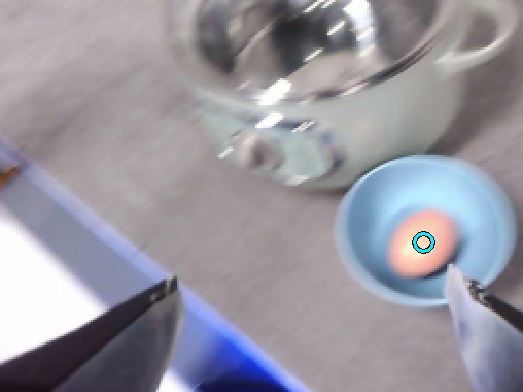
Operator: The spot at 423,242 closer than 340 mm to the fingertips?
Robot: Yes
